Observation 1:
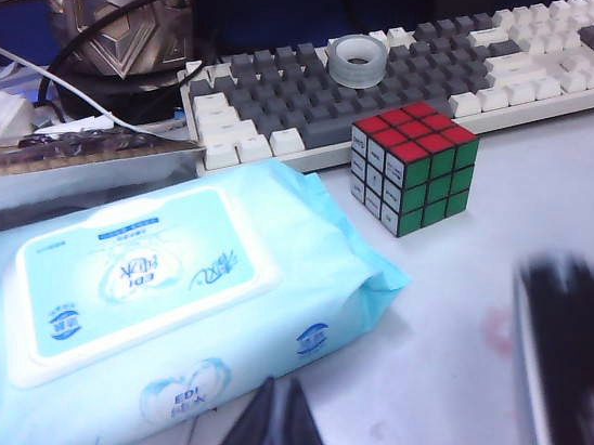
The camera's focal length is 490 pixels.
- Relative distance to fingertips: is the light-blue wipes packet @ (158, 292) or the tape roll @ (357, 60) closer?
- the light-blue wipes packet
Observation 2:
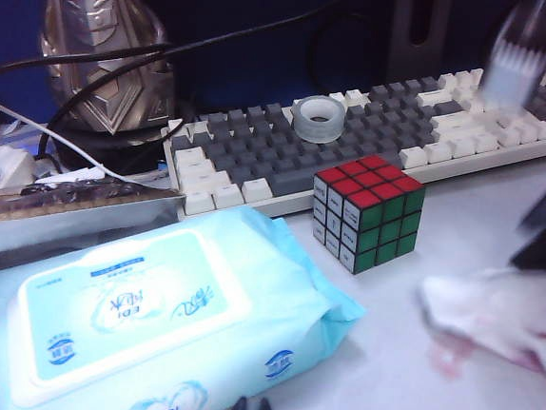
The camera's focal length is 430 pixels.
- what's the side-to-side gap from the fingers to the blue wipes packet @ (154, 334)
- 5.7 centimetres to the left
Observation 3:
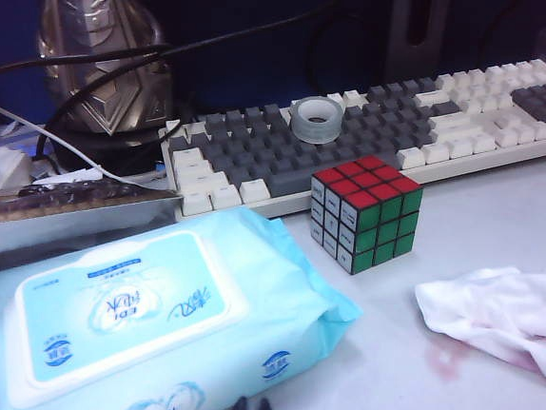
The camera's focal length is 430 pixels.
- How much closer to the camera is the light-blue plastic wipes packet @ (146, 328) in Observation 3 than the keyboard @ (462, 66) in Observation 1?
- 21.1 centimetres
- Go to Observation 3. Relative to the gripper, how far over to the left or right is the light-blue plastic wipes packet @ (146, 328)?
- 6.2 centimetres to the left
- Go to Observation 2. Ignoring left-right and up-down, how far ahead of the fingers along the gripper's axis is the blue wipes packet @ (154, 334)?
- 8.7 centimetres
